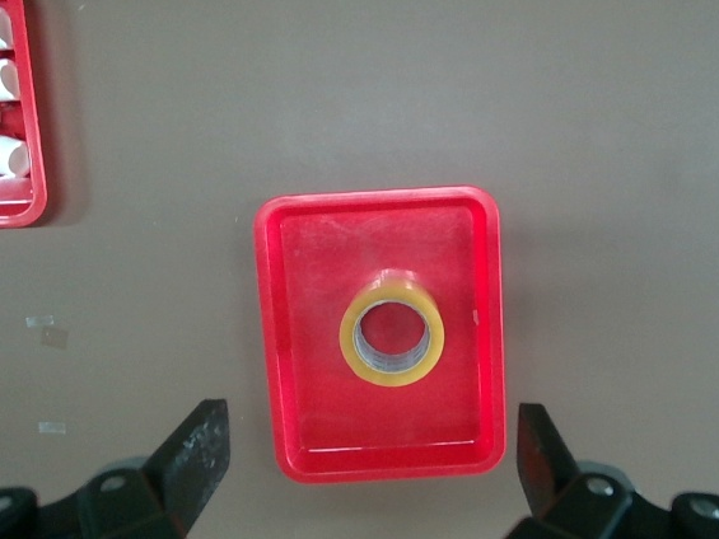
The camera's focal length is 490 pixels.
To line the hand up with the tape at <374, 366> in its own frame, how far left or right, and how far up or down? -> 2.5cm to the left; 12.6cm down.
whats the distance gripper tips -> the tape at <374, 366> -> About 38.4cm.
